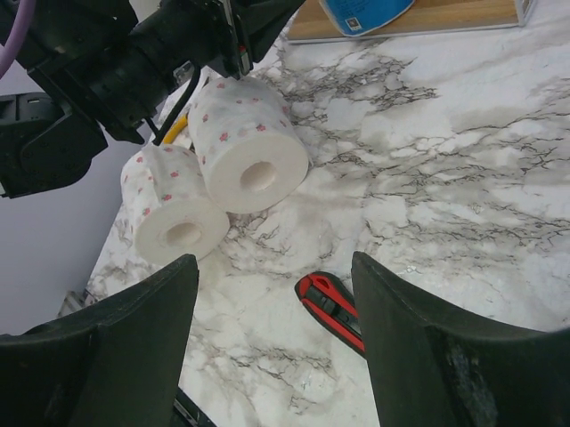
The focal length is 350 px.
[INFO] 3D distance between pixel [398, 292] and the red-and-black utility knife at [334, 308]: 209 mm.
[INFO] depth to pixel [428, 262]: 279 mm.
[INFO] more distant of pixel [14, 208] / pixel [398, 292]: Pixel [14, 208].
